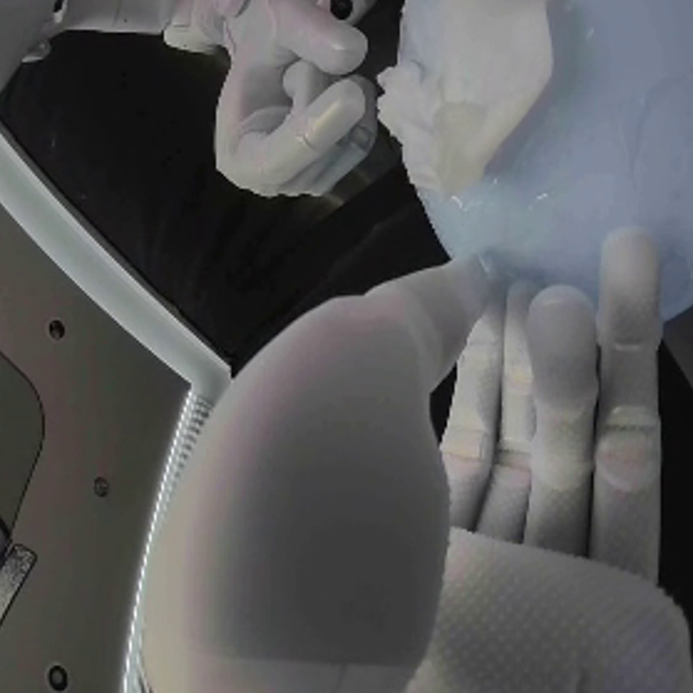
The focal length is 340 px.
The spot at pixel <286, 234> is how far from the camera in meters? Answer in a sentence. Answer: I'd estimate 1.22 metres.
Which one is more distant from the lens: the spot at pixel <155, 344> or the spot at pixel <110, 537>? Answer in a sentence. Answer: The spot at pixel <155, 344> is further.
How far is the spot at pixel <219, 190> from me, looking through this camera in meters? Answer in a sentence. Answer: It's about 1.12 metres away.
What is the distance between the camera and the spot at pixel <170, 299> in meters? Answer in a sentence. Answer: I'd estimate 1.43 metres.
